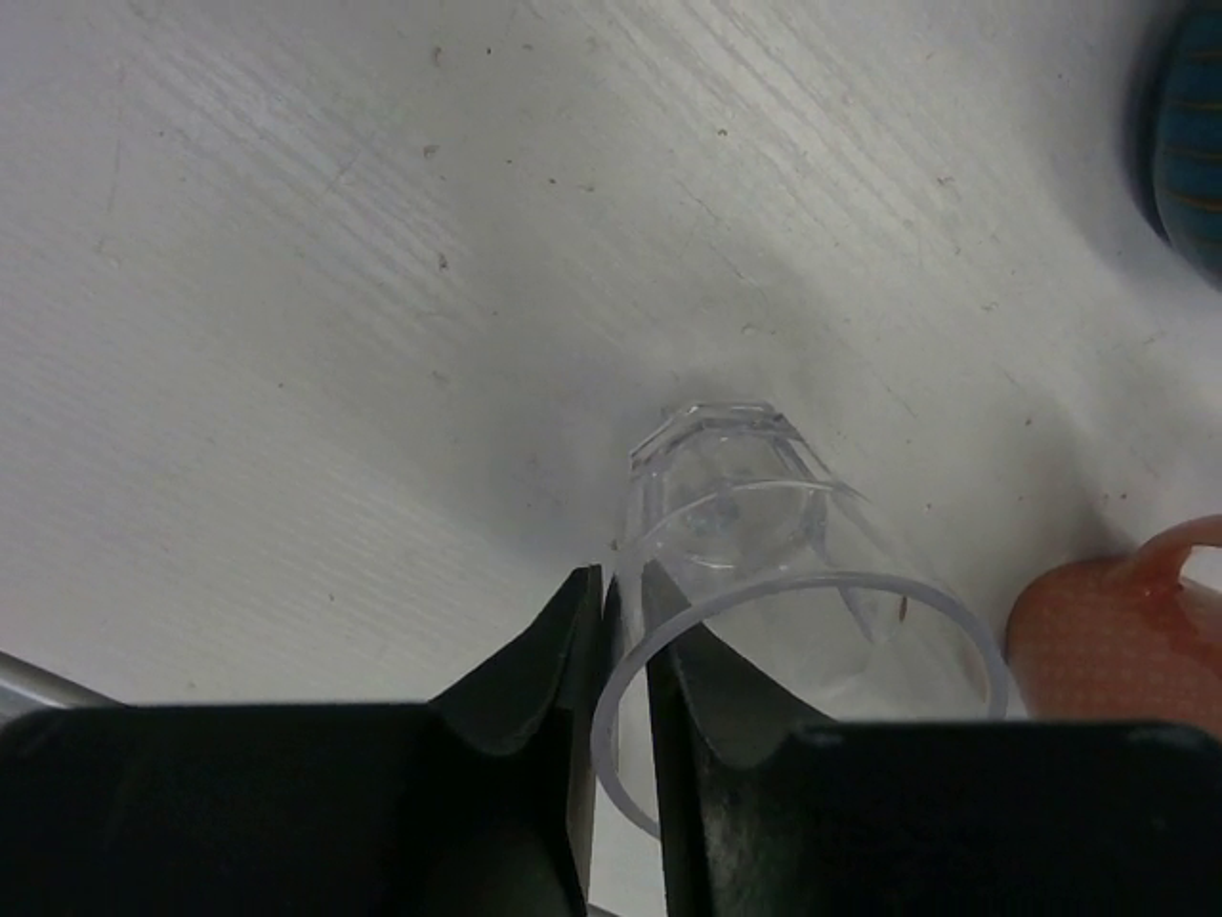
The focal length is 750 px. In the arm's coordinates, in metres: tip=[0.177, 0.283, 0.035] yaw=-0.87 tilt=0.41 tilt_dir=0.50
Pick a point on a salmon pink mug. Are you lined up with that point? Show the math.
Salmon pink mug: pixel (1117, 631)
Going straight down, the gripper lands at: (610, 495)
Offset right in the picture ≈ 0.110 m
Offset up in the picture ≈ -0.023 m
Picture right, in the arm's axes = (cos(yaw), sin(yaw)) = (cos(-0.87), sin(-0.87)) = (0.645, -0.764)
Picture up, in the arm's axes = (-sin(yaw), cos(yaw)) = (0.764, 0.645)
Move = offset right * picture right + offset up * picture up = 0.110 * (0.645, -0.764) + (-0.023) * (0.764, 0.645) = (0.053, -0.099) m
New position = tip + move = (0.177, 0.283) + (0.053, -0.099) = (0.230, 0.184) m
Distance to move = sqrt(0.053^2 + (-0.099)^2) = 0.112 m
Lined up (within 0.02 m)? 0.112 >= 0.02, so no
